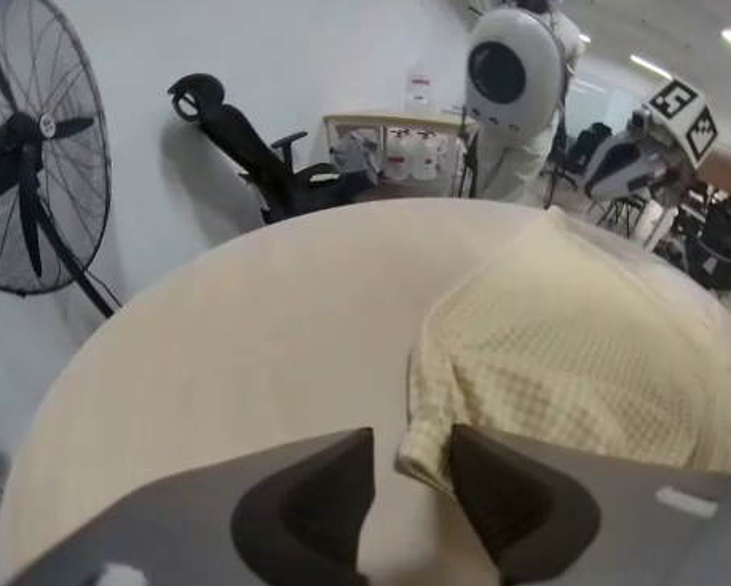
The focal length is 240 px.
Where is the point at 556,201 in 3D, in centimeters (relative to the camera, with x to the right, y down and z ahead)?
(228.9, -120.4, 231.8)

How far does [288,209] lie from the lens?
111.7 cm

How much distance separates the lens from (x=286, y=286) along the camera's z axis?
18.4 cm

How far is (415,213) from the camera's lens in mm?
267

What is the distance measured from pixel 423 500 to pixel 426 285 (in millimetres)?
136

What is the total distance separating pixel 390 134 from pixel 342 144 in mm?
1764

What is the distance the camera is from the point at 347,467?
72 mm

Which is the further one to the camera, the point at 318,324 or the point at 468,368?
the point at 318,324

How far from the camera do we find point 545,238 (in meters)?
0.22

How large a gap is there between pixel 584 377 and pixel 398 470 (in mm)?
121

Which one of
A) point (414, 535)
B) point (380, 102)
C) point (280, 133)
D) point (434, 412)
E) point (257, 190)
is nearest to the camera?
point (414, 535)

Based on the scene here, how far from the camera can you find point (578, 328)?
0.425 feet

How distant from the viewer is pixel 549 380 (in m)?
0.10

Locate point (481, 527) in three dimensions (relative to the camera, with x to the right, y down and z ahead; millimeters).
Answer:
(39, 89, 59)

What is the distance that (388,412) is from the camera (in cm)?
10.7

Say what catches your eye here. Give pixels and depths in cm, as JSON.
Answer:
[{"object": "pants", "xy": [588, 355], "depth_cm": 11.2}]

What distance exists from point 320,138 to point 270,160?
38.54 inches

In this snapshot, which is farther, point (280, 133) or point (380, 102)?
point (380, 102)
